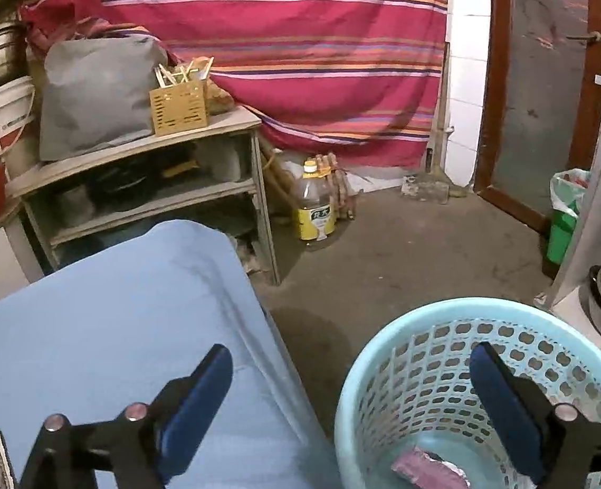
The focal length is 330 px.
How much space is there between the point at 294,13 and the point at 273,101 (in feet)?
1.213

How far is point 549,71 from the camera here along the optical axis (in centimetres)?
93.3

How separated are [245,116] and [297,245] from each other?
0.579 m

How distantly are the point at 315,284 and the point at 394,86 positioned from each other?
951mm

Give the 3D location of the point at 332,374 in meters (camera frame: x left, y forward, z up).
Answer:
(-0.078, 0.816, -0.347)

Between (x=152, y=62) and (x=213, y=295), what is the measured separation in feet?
2.531

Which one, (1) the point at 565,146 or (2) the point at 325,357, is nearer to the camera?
(2) the point at 325,357

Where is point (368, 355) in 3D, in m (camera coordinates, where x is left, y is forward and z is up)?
(-0.049, 0.229, -0.083)

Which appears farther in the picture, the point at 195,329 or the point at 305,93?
the point at 305,93

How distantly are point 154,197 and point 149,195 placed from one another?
0.018 meters

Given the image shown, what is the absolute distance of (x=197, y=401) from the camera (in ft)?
0.275

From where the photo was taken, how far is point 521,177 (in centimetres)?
128.9

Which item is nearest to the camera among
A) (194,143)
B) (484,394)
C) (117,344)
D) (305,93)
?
(484,394)

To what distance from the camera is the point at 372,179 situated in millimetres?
1589

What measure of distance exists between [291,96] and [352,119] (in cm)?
30.2

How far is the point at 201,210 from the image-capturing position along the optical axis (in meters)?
1.132

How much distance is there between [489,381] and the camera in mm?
83

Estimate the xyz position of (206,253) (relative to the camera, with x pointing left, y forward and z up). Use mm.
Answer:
(125, 419, -12)

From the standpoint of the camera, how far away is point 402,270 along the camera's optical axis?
1.137 metres

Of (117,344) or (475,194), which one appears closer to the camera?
(117,344)

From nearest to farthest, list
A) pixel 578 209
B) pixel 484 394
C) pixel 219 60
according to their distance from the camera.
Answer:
pixel 484 394 < pixel 578 209 < pixel 219 60

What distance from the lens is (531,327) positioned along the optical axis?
0.811ft

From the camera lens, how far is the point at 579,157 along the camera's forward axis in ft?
3.082
